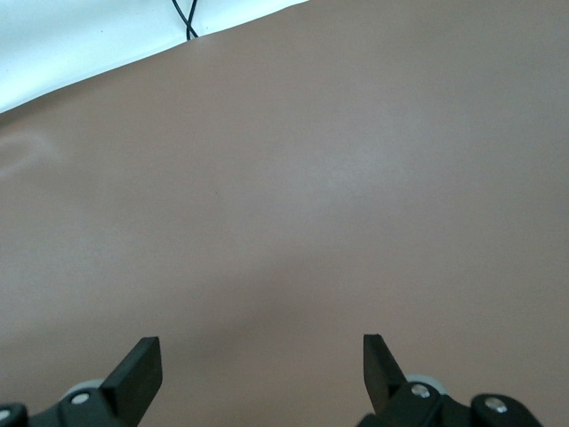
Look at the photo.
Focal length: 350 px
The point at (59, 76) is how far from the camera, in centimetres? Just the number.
67
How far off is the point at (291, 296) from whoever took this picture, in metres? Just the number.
0.64
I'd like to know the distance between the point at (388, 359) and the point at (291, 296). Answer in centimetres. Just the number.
53
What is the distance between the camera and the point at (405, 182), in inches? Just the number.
25
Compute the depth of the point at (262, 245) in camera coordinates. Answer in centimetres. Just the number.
64
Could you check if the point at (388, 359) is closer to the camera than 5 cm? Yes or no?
No
